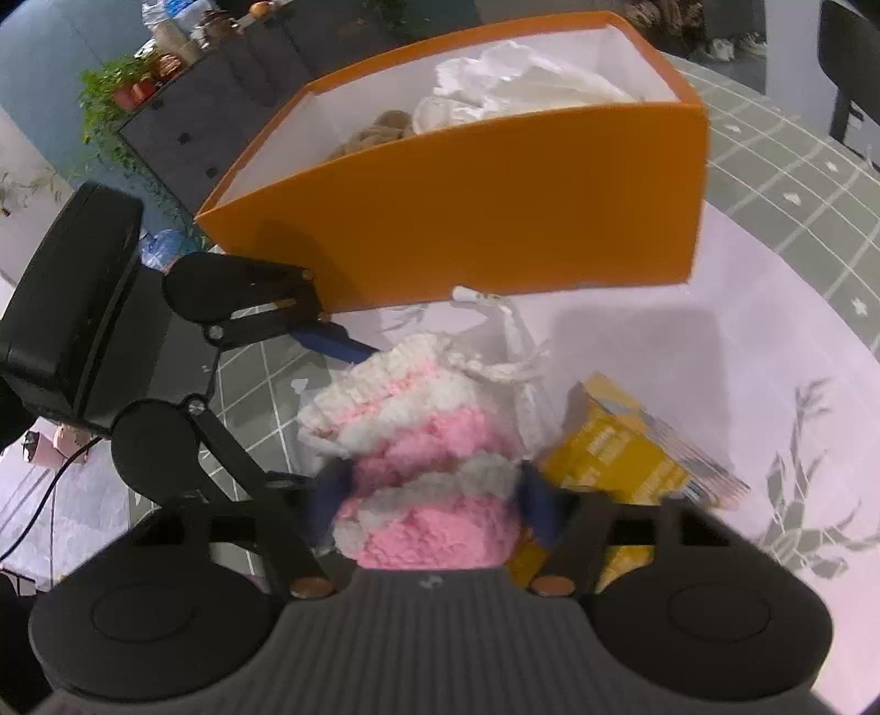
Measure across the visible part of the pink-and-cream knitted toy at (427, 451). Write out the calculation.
Real span ~ 6.6 cm
Opposite edges: (331, 451), (521, 451)
Span in pixels = 521 - 331 = 190 px
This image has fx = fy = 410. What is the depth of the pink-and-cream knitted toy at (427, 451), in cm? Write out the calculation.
Depth = focal length * real span / span in pixels = 410 * 6.6 / 190 = 14.2 cm
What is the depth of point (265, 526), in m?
0.074
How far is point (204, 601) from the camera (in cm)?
4.7
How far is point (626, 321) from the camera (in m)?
0.216
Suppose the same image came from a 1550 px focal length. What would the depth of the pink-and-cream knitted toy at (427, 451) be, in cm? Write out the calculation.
Depth = focal length * real span / span in pixels = 1550 * 6.6 / 190 = 53.8 cm
